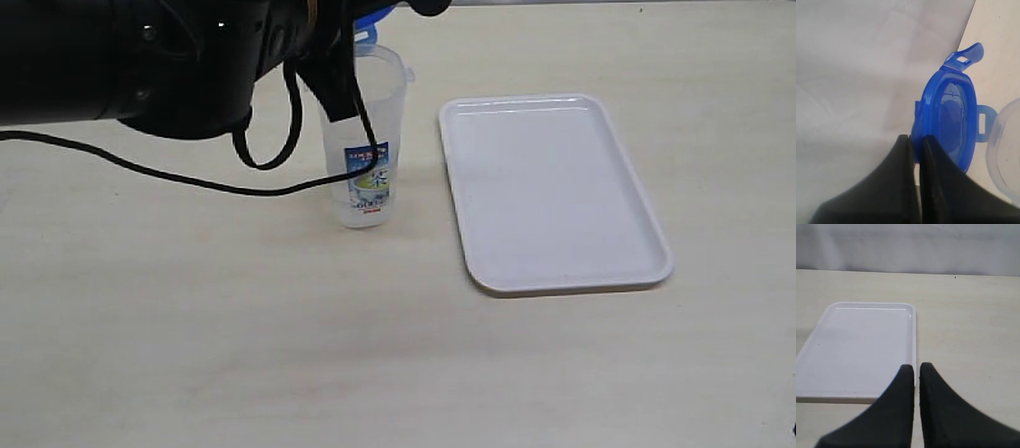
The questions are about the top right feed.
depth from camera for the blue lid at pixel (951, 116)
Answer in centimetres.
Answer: 16.8 centimetres
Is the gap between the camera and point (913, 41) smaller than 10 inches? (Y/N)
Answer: N
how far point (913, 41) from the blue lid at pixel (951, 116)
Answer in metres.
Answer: 0.358 metres
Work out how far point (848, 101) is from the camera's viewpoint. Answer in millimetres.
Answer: 476 millimetres
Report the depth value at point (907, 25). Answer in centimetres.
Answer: 47.5 centimetres
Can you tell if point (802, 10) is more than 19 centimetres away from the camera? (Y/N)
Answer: Y
